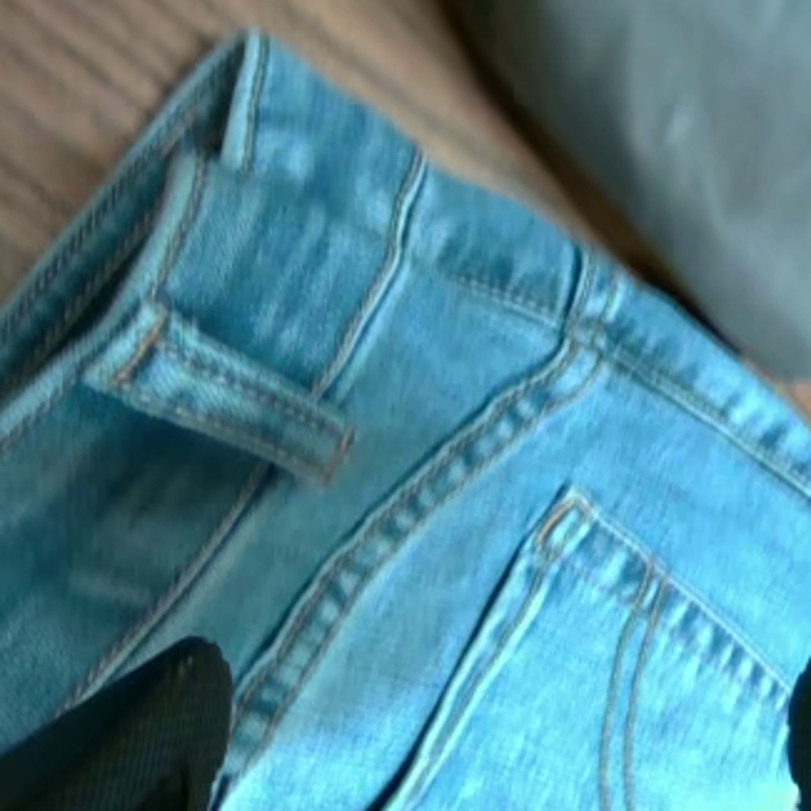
- the denim seen at (328, 430) depth estimate (cm): 15
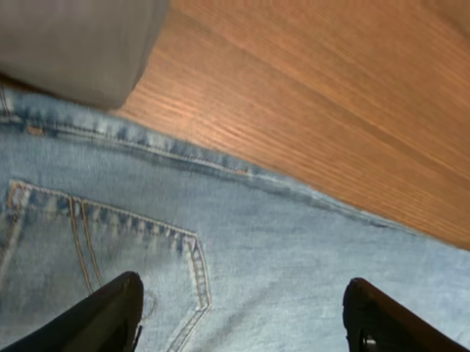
- the denim seen at (78, 199) depth estimate (cm): 19
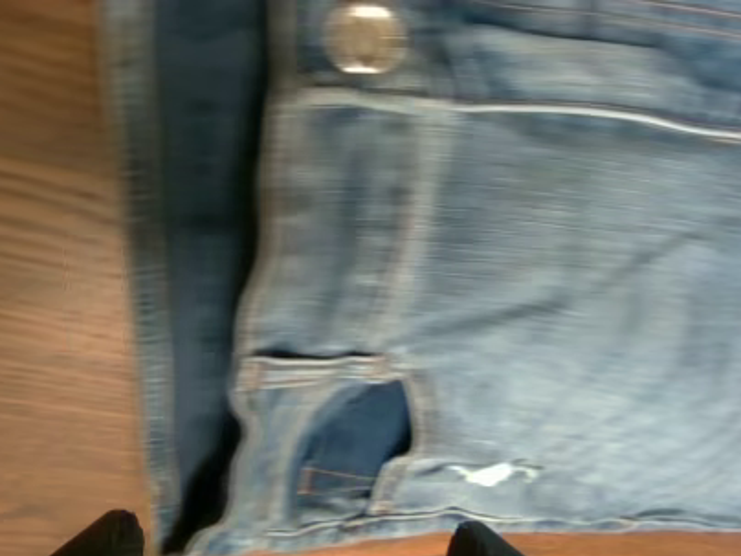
- the denim seen at (543, 338) depth estimate (cm): 23
